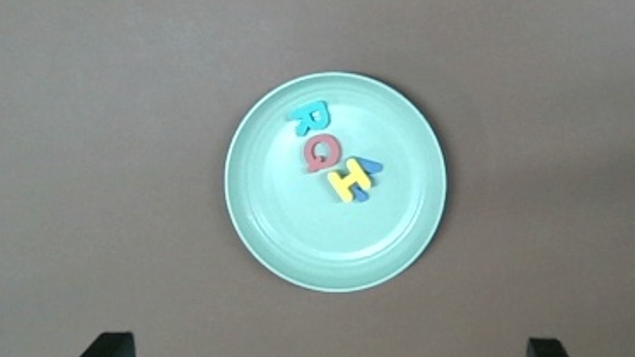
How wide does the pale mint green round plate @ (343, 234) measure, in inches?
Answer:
7.9 inches.
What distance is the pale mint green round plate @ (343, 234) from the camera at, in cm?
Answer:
61.6 centimetres.
